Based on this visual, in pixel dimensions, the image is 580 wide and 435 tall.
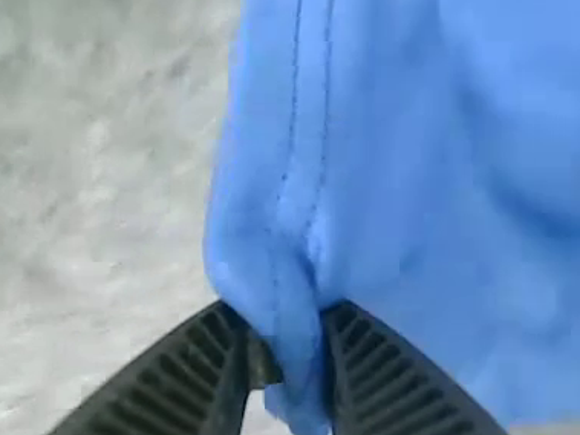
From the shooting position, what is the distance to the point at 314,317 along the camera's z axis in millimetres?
128

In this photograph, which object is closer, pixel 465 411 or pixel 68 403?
pixel 465 411

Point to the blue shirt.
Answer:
(556,160)

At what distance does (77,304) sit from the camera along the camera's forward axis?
0.247 metres

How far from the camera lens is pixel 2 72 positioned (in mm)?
218

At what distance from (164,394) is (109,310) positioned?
15.2 centimetres

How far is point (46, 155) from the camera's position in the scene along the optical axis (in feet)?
0.747

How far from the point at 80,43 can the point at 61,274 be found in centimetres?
7.9

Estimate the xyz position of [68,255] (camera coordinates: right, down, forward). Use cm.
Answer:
(-7.5, 1.2, 24.0)

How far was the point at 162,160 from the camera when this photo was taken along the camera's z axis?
0.228 metres

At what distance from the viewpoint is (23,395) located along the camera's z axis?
260mm

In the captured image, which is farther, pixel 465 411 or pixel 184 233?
pixel 184 233

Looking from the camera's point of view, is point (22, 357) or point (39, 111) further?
point (22, 357)

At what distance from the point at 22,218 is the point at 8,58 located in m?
0.052

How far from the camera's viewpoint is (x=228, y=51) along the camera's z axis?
0.214m

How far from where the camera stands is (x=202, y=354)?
0.112m

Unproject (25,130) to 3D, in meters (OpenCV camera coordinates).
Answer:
(-0.083, -0.027, 0.224)

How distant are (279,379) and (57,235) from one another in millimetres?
136
